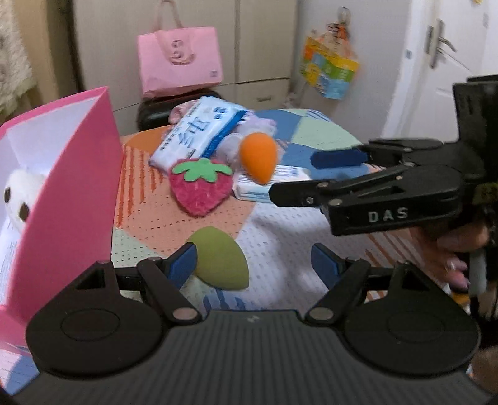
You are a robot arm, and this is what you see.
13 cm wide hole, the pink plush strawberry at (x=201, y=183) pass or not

Yes.

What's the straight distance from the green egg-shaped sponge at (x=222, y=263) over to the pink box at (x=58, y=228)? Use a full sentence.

The vector from the green egg-shaped sponge at (x=222, y=263) to the pink box at (x=58, y=228) has a length of 11.7 cm.

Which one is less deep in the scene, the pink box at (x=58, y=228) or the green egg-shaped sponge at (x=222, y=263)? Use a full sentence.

Looking at the pink box at (x=58, y=228) and the green egg-shaped sponge at (x=222, y=263), what sits nearer the lens is the pink box.

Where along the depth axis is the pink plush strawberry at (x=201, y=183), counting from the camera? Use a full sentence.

The distance between the lens and the pink plush strawberry at (x=201, y=183) is 21.4 cm.

